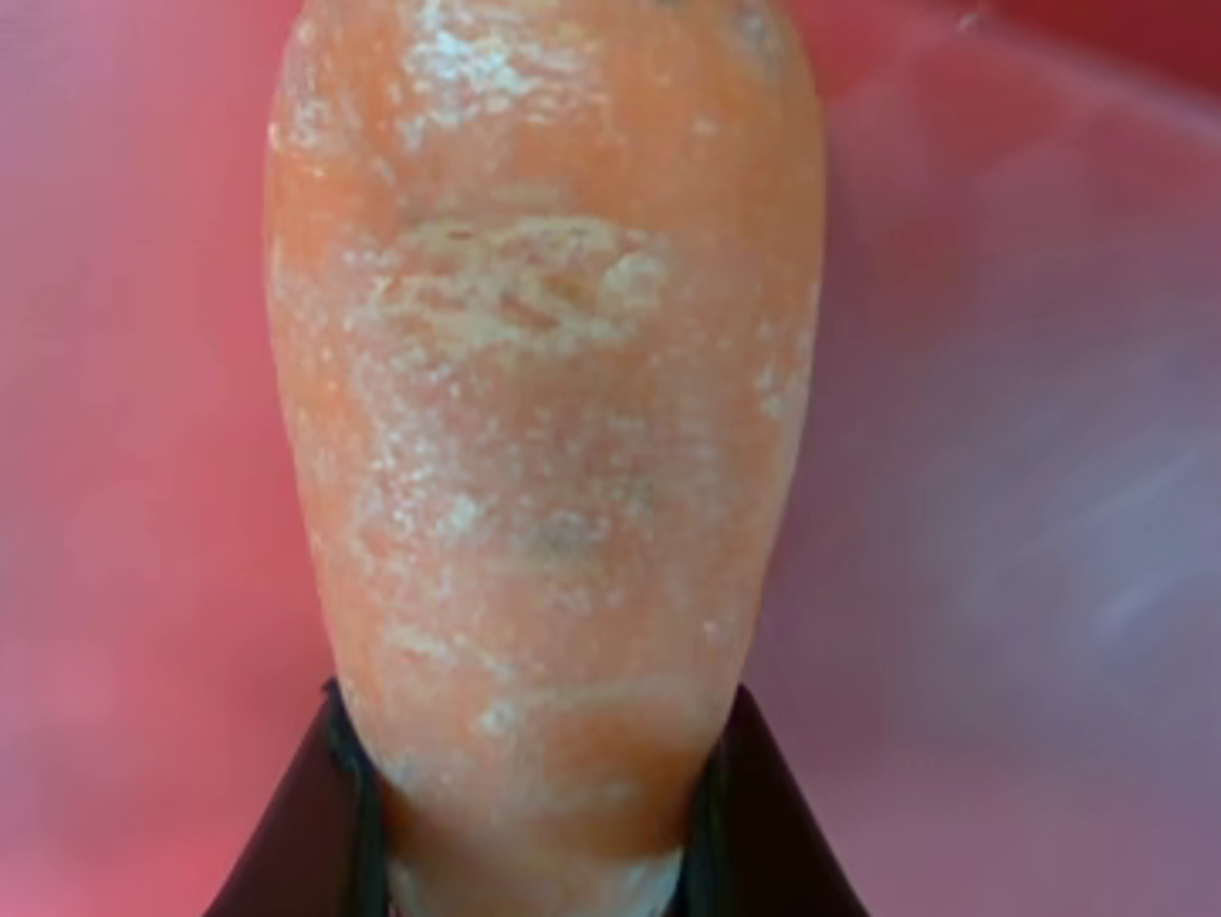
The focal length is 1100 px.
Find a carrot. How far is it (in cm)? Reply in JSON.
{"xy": [549, 133], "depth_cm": 5.9}
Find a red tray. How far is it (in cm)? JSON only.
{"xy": [1188, 675], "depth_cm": 11.7}
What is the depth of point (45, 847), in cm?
10.0
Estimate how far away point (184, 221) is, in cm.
8.9
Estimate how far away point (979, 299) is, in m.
0.102
